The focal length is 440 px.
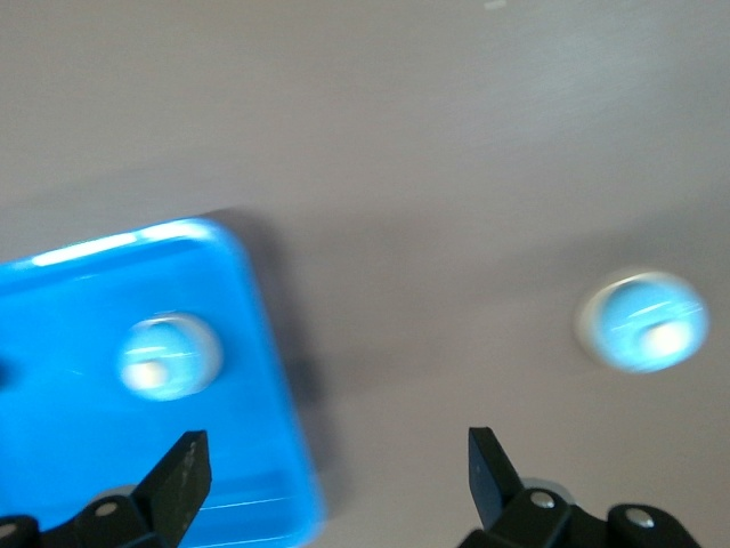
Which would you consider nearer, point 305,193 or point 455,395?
point 305,193

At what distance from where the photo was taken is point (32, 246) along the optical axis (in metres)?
0.34

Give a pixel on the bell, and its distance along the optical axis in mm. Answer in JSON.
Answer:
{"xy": [169, 356], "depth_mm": 303}

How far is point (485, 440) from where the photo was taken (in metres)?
0.14

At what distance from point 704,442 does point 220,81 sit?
41.7 centimetres

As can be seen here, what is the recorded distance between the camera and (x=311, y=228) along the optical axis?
30.7 cm

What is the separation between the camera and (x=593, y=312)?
287mm

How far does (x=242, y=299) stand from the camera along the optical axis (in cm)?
29.3

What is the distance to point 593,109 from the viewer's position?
0.27 m

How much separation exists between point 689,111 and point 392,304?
0.712 ft

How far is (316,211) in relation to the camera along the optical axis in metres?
0.30

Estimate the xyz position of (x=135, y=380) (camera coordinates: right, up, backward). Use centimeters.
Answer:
(-15.9, -7.2, -29.9)

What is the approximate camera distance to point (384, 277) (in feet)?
1.01

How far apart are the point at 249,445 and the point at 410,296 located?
179mm

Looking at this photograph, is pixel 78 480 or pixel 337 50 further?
pixel 78 480

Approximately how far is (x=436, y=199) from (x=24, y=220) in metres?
0.31

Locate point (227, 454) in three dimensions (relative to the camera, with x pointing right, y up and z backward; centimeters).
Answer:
(-11.4, -14.5, -35.6)

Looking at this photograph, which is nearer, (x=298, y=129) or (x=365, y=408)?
(x=298, y=129)
